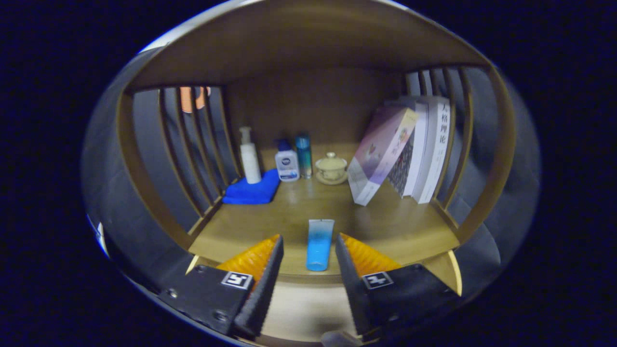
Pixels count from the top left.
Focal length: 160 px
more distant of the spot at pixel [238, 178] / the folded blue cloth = spot at pixel [238, 178]
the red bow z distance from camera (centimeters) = not in this picture
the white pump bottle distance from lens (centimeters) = 40.4
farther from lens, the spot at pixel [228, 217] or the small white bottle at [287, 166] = small white bottle at [287, 166]
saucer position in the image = [330, 182]
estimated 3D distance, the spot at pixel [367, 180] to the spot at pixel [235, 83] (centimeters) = 45.6
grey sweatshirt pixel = not in frame
